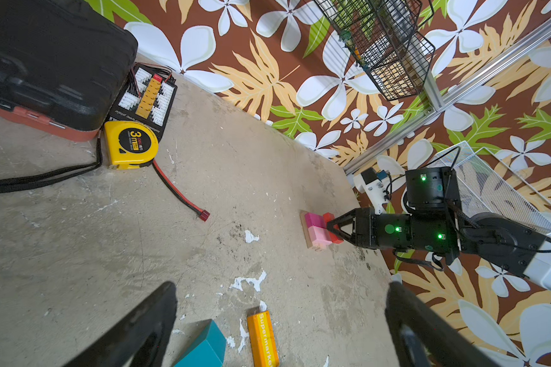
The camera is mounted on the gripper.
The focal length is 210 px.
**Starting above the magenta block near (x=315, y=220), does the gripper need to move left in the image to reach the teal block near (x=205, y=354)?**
yes

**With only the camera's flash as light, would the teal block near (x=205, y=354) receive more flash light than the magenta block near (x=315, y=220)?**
yes

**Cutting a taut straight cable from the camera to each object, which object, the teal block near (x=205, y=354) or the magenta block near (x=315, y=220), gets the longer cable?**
the magenta block

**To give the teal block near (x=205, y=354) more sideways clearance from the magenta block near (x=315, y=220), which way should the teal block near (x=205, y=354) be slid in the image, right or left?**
left

